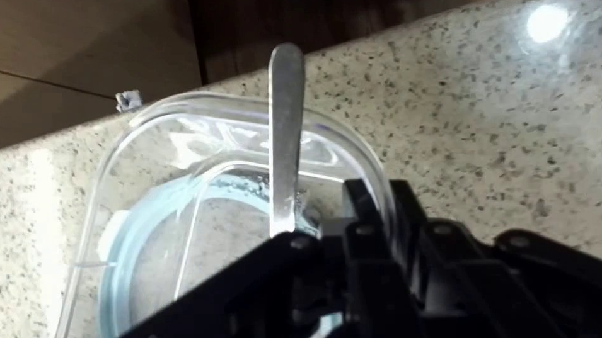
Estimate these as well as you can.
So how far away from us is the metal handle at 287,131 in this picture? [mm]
Looks like 139 millimetres.
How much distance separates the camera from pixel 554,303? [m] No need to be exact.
Depth: 0.11 metres.
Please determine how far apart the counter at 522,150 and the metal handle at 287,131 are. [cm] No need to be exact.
17 centimetres
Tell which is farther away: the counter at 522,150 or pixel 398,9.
Pixel 398,9 sits farther back.
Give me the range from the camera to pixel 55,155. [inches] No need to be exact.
The depth is 15 inches.
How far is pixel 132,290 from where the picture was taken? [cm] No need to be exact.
Somewhere near 35 centimetres.
